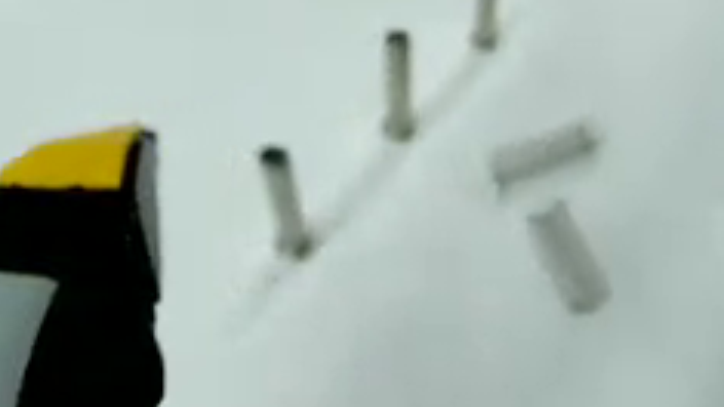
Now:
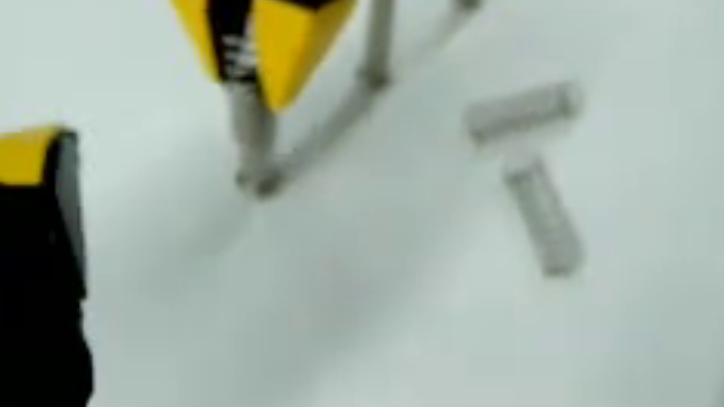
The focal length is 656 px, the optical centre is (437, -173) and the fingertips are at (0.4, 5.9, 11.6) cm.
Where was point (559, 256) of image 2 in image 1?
[583, 293]
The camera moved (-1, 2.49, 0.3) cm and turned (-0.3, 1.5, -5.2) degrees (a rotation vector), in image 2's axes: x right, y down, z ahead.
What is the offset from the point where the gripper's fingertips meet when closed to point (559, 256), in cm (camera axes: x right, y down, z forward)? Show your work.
Match in image 1: (583, 293)
Lens distortion: too large to triangulate
Depth ≈ 19.5 cm
Right of the camera ≈ 4.4 cm
Down from the camera ≈ 15.3 cm
Offset = (right, down, depth) - fingertips = (4.4, 15.3, 19.5) - (0.4, 5.9, 11.6) = (4.0, 9.4, 7.9) cm
Is that point where the fingertips would close? no
